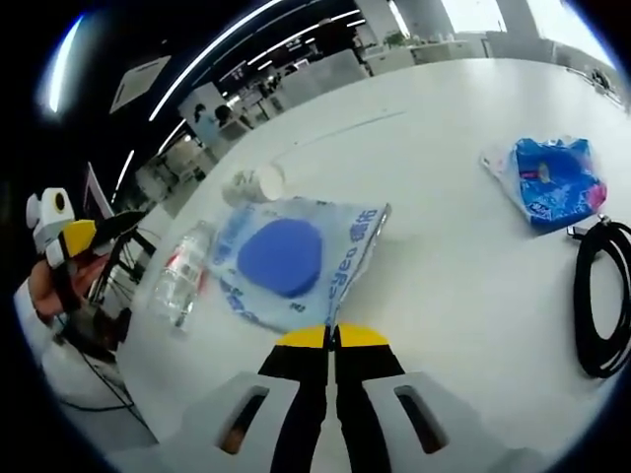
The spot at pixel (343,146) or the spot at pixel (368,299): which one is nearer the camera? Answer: Should be the spot at pixel (368,299).
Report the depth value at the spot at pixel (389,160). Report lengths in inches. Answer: Roughly 9.2 inches from the viewpoint.
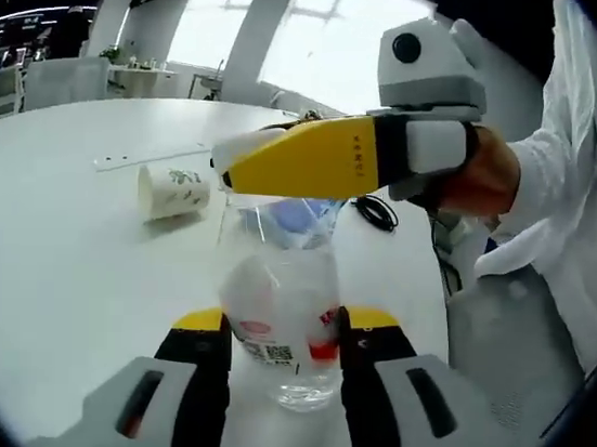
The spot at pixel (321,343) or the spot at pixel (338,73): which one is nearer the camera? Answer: Should be the spot at pixel (321,343).
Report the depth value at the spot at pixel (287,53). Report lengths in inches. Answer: Roughly 88.0 inches from the viewpoint.
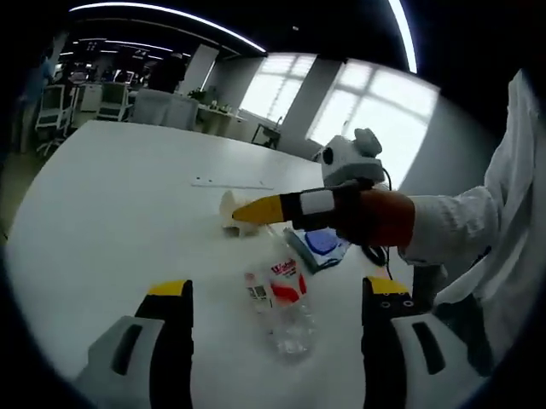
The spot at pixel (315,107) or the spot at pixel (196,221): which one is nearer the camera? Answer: Should be the spot at pixel (196,221).
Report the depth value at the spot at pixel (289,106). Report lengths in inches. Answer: Roughly 126.0 inches from the viewpoint.
